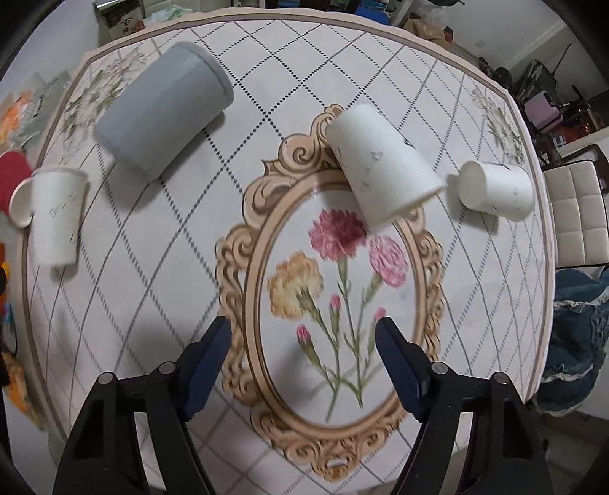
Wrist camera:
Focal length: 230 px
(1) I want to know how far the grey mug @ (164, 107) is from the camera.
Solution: Around 119 millimetres.
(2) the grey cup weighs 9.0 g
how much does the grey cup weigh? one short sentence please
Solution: the grey cup weighs 9.0 g.
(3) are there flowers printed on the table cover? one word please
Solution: yes
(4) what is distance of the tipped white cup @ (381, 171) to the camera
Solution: Around 146 millimetres.
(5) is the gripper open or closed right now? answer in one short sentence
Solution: the gripper is open.
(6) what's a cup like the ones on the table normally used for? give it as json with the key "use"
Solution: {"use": "holding drinks"}
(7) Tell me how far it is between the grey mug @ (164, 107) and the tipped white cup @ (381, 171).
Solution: Around 162 millimetres.
